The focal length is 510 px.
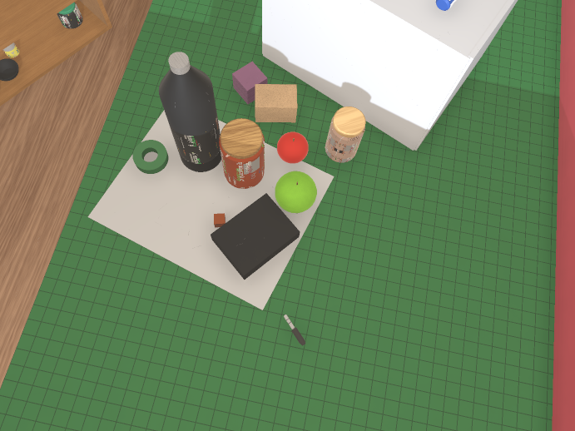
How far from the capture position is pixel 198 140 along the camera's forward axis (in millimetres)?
912

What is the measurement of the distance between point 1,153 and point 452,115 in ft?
5.474

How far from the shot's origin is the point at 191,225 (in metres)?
1.001

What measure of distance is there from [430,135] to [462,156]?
8.1cm

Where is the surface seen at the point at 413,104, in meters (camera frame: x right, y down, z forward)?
(0.238, -0.209, 0.955)

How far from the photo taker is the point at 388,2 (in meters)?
0.812

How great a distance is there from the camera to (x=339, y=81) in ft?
3.428

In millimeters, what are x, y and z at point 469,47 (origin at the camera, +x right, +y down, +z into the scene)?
(285, -262, 790)

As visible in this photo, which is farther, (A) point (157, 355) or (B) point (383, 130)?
(B) point (383, 130)

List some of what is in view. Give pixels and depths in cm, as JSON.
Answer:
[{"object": "jar", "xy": [242, 153], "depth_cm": 89.1}, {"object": "bottle", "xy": [191, 113], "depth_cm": 82.6}]

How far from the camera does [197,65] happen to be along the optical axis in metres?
1.127

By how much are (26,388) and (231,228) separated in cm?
44.8

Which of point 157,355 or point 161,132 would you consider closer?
point 157,355

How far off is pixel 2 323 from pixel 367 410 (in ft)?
4.534

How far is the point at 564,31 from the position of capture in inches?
46.71

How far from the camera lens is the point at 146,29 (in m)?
1.152

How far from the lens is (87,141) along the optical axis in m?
1.976

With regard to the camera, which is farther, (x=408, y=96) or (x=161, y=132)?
(x=161, y=132)
